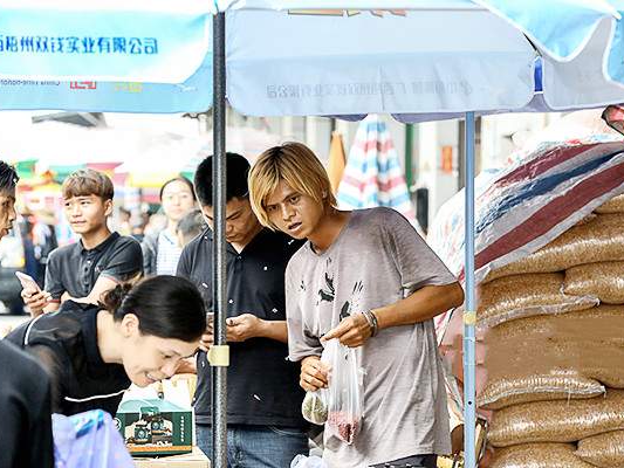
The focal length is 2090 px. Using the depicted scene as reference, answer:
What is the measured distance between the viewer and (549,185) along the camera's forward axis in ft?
30.8

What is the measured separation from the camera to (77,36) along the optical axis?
592 cm

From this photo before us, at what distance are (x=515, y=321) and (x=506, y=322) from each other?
0.14 ft

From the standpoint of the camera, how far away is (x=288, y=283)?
7822mm

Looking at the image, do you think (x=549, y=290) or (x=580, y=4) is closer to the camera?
(x=580, y=4)

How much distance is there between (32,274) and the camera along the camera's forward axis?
34.3 metres

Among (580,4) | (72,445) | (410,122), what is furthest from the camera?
(410,122)

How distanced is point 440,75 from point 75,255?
138 inches

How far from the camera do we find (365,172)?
18645 millimetres

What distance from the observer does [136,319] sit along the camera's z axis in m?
5.59

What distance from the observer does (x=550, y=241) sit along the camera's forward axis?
912cm

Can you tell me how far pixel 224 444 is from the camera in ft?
22.0

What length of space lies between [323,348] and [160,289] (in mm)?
2057

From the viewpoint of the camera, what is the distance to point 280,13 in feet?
25.2

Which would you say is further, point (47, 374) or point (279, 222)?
point (279, 222)

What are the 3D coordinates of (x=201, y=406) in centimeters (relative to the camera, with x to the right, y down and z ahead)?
(-44, 68, 827)

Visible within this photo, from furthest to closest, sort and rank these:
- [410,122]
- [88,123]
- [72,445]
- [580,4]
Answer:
[88,123] → [410,122] → [580,4] → [72,445]

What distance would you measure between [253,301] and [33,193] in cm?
3086

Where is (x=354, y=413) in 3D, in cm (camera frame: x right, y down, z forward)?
(15, 63, 732)

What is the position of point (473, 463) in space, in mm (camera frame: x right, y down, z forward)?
(649, 924, 8405)

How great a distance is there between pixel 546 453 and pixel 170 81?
3.74 m

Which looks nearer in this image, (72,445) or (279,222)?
(72,445)

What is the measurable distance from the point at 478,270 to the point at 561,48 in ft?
9.76
